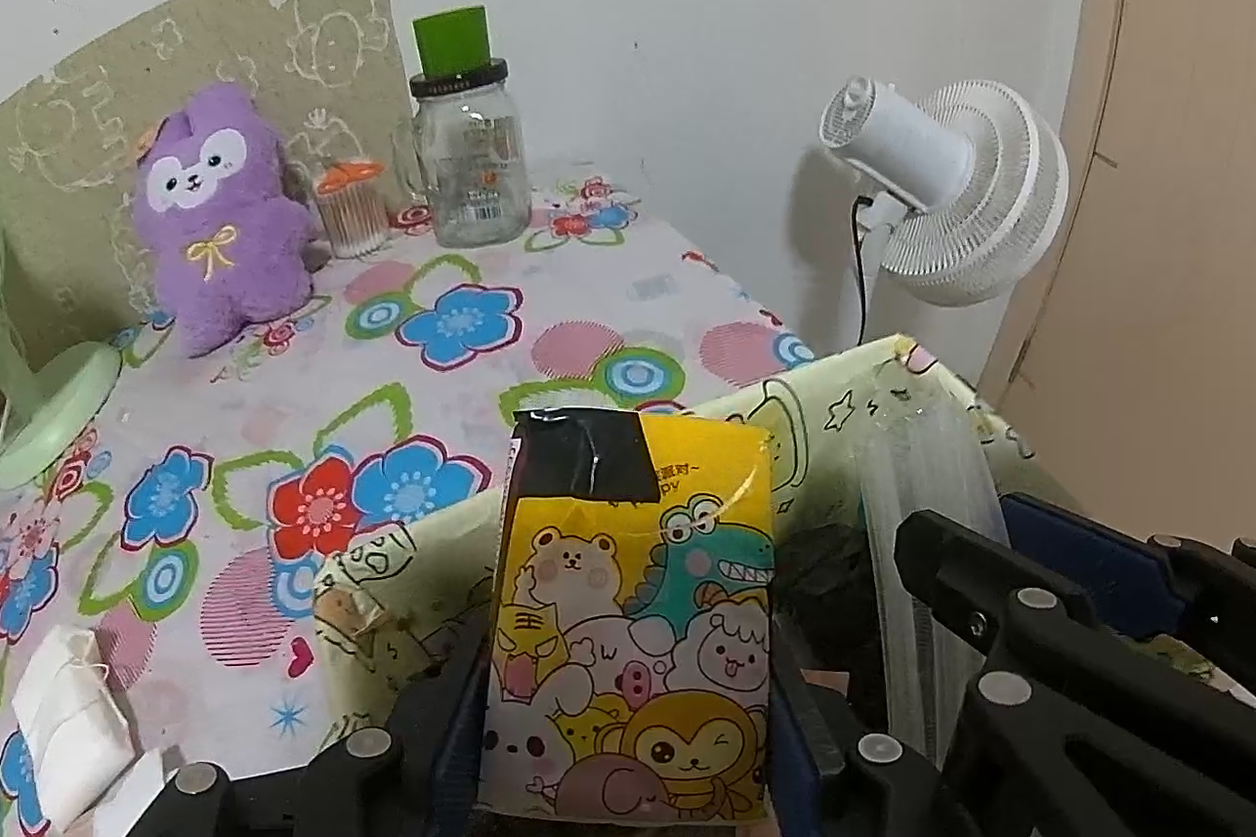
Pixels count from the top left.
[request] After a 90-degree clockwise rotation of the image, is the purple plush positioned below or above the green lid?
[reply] Above
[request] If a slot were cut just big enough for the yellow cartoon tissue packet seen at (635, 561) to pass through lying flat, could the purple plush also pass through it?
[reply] No
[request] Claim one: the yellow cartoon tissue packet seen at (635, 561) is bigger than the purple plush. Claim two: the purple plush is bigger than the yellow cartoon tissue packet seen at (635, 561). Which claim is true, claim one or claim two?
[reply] Claim two
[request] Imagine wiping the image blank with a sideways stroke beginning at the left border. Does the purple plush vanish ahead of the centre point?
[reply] Yes
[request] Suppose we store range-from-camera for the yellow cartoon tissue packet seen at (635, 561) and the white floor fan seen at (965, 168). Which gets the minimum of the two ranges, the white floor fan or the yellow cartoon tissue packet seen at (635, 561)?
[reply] The yellow cartoon tissue packet
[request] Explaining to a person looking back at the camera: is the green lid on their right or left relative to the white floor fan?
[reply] Right
